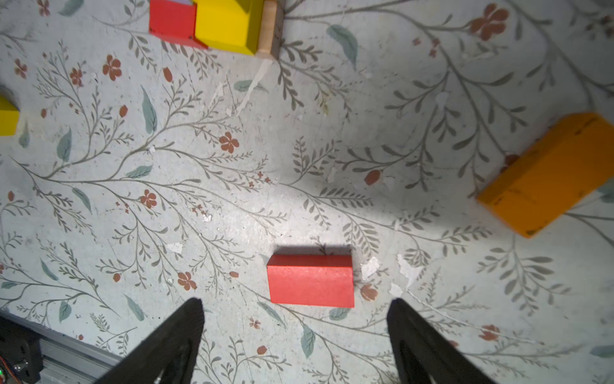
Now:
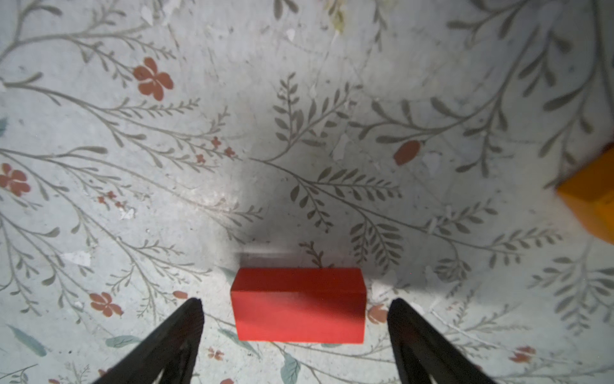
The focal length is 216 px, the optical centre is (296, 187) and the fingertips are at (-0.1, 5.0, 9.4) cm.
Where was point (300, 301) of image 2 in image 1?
[311, 275]
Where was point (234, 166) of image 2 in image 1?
[270, 188]
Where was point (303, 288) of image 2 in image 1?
[313, 265]
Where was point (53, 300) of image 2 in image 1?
[156, 277]
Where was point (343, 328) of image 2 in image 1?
[340, 295]
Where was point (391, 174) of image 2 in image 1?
[365, 191]
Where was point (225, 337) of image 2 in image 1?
[262, 308]
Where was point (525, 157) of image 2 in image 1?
[449, 178]
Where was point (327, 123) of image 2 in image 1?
[322, 161]
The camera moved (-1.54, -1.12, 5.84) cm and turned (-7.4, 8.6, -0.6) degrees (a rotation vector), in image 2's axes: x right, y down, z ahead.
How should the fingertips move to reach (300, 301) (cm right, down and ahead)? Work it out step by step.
Same point in image 1: (311, 275)
Lens distortion: small
Without the rotation = (311, 275) rotated by (7.4, -8.6, 0.6) degrees = (278, 244)
Shift in y = 244 - 301 = -57 px
Pixels from centre = 244 - 187 = 57 px
Depth = (focal length × move down - pixels from centre × move ahead) / shift = (216 × (-1.12) - 57 × 5.84) / (-57) = (-241.92 - 332.88) / (-57) = -574.8 / (-57) = 10.1 cm
Right of the camera ≈ 0.2 cm
Down from the camera ≈ 5.0 cm
Offset = (right, down, depth) - fingertips = (0.2, 5.0, 10.1) - (-0.1, 5.0, 9.4) = (0.3, 0.0, 0.7) cm
If I closed now, would that point be between the fingertips? maybe
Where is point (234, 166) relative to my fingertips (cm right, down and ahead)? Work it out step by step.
Same point in image 1: (270, 188)
Lens distortion: small
Without the rotation = (270, 188) rotated by (7.4, -8.6, 0.6) degrees = (236, 159)
Shift in y = 159 - 166 = -7 px, too small to triangulate
Estimated depth ≈ 9.2 cm
Right of the camera = (x - centre x) × depth / focal length = (234 - 296) × 9.2 / 216 = -2.6 cm
Down from the camera = (y - centre y) × depth / focal length = (166 - 187) × 9.2 / 216 = -0.9 cm
Offset = (right, down, depth) - fingertips = (-2.6, -0.9, 9.2) - (-0.1, 5.0, 9.4) = (-2.5, -5.9, -0.2) cm
If I closed now, would that point be between the fingertips? no
